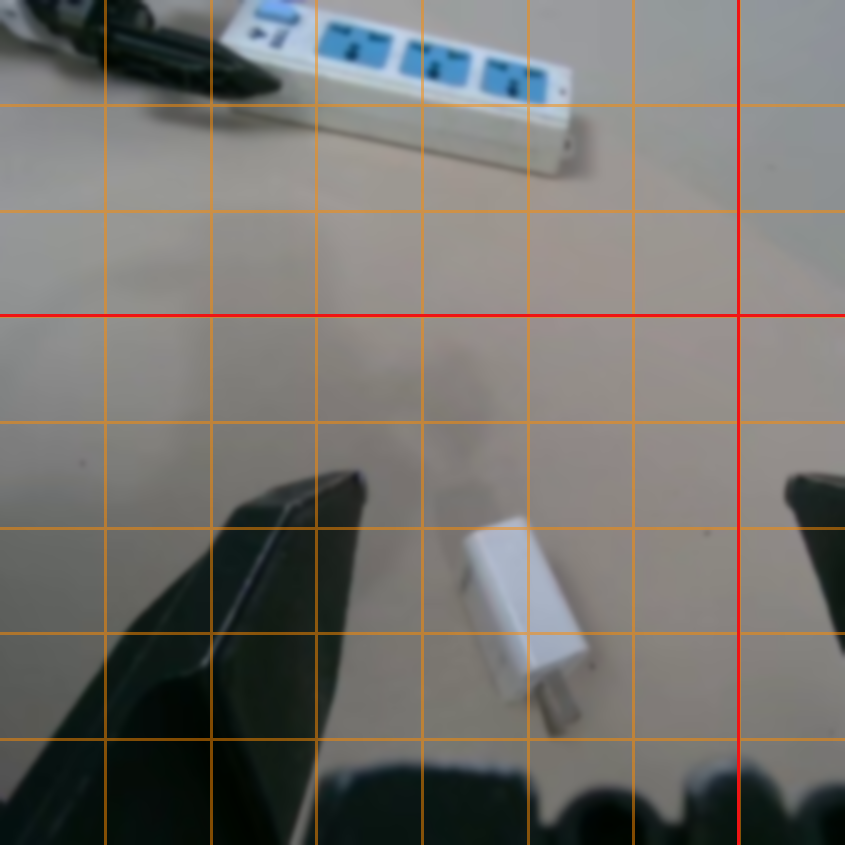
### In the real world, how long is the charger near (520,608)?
6.7 cm

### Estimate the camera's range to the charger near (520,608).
21.0 cm

